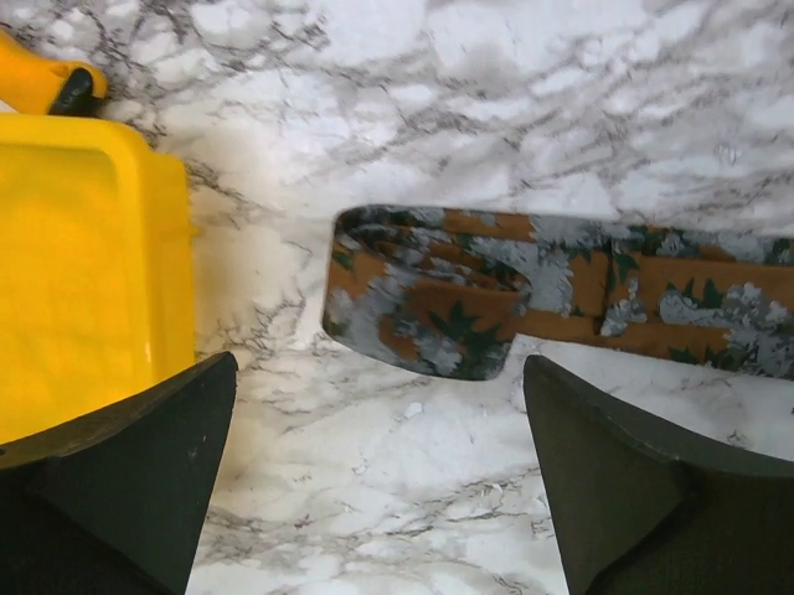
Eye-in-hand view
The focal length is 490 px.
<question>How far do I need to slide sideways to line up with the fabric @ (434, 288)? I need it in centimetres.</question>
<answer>2.0 to the right</answer>
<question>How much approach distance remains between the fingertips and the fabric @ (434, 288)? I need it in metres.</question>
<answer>0.048</answer>
